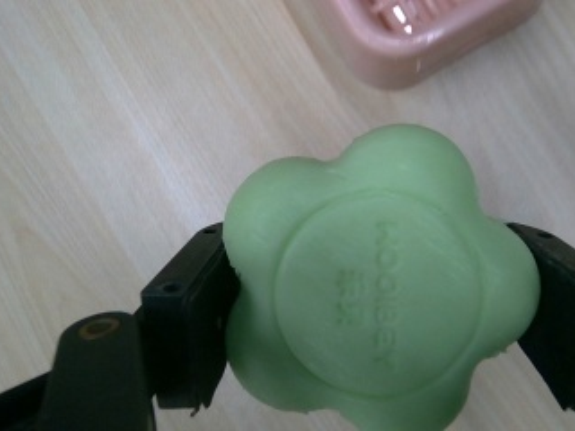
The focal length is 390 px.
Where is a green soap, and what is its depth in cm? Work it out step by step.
Position in the image: (389, 279)
Opposite edges: (241, 278), (538, 278)
Apparent span = 538 - 241 = 297 px
Real span ≈ 5.7 cm
Distance = focal length · real span / apparent span = 390 · 5.7 / 297 = 7.5 cm
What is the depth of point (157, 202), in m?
0.170
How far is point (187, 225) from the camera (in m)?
0.169
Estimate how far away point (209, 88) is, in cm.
16.7
